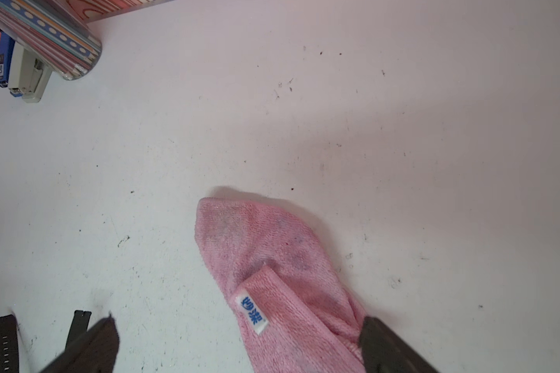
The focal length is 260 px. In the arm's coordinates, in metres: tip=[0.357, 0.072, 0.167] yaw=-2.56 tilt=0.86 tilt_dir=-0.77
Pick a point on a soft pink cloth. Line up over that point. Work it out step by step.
Soft pink cloth: at (284, 273)
Spot straight below the gripper: (282, 311)
Offset right in the image ~ 0.001 m
Offset up in the image ~ 0.029 m
Image right, in the arm's axes = (cos(yaw), sin(yaw)) = (cos(-2.56), sin(-2.56)) = (-0.836, -0.549)
Image up, in the arm's axes = (-sin(yaw), cos(yaw)) = (0.549, -0.836)
Move = offset right * image right + offset up * image up = 0.001 * (-0.836, -0.549) + 0.029 * (0.549, -0.836) = (0.015, -0.025) m
Target = tip + move = (0.357, 0.072) + (0.015, -0.025) = (0.372, 0.047) m
Distance to move = sqrt(0.015**2 + (-0.025)**2) = 0.029 m
Lined up before moving (within 0.02 m)? 0.029 >= 0.02, so no
